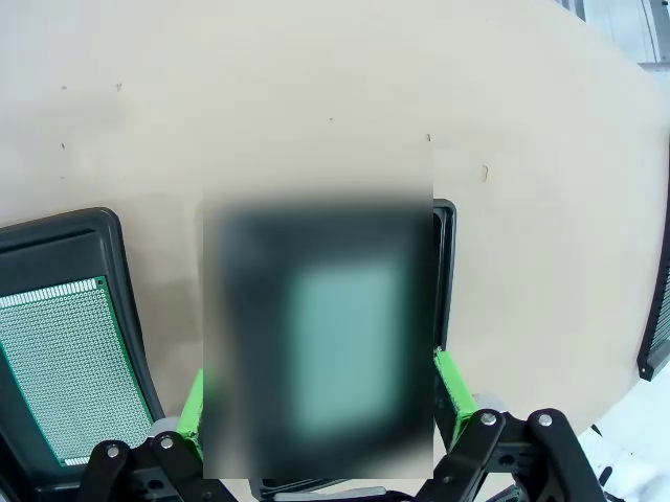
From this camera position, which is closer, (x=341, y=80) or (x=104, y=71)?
(x=104, y=71)

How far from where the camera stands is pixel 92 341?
0.564ft

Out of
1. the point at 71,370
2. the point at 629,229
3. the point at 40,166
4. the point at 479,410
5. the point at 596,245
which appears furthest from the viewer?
the point at 629,229

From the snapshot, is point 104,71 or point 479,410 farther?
point 104,71

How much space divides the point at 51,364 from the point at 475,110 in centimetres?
32.2

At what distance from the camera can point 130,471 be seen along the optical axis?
0.262 feet

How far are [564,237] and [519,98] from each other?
149 mm

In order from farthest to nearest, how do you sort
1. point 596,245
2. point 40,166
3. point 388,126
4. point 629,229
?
point 629,229 → point 596,245 → point 388,126 → point 40,166

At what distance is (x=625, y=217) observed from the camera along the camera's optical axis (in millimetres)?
394

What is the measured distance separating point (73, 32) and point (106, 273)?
0.130 meters

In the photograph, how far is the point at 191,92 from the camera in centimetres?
17.2

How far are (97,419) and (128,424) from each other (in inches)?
0.77

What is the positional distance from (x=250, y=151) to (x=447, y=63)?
0.497 feet

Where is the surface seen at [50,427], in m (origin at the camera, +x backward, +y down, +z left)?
(-0.165, 0.105, 0.173)

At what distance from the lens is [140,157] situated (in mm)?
169

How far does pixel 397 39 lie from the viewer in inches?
8.39

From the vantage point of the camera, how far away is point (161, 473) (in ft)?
0.270

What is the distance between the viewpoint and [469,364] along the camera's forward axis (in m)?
0.301

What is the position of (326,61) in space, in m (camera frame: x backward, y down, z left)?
(-0.198, -0.111, 0.005)

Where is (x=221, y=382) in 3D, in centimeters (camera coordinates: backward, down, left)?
(-11.1, 4.0, 3.6)

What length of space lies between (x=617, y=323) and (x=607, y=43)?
39.2 centimetres

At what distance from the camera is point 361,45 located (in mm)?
205

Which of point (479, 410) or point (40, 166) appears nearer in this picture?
point (479, 410)
